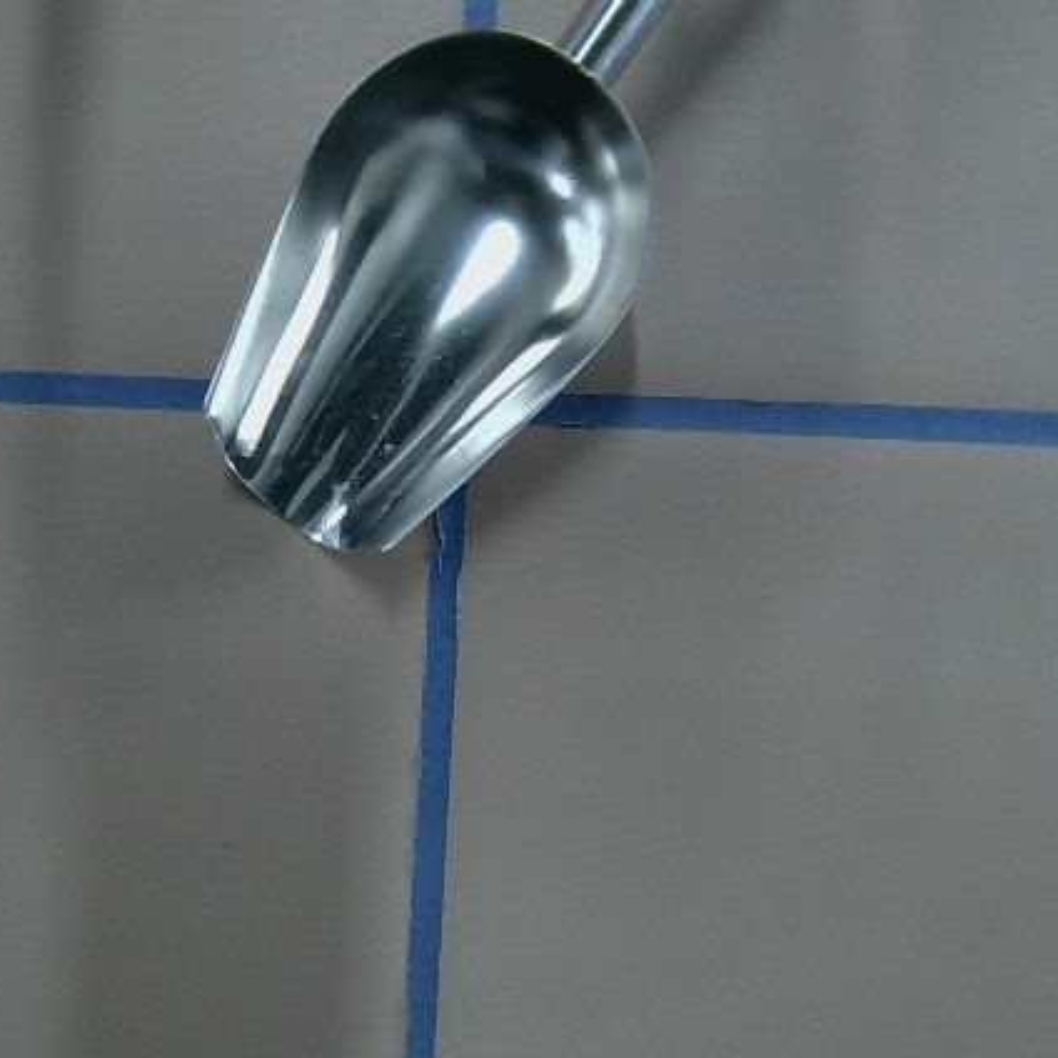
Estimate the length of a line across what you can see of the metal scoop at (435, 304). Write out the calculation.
Real span: about 14.7 cm
Endpoints: (328, 546), (549, 49)
Span in pixels = sqrt((549 - 328)^2 + (546 - 49)^2) = 544 px
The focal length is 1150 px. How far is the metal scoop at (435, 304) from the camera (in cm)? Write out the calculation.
Depth = focal length * real span / span in pixels = 1150 * 14.7 / 544 = 31.1 cm
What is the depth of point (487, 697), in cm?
34.8
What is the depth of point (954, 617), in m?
0.34
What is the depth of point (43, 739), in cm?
36.1
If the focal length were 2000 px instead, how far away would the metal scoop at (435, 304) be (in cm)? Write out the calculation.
Depth = focal length * real span / span in pixels = 2000 * 14.7 / 544 = 54.0 cm
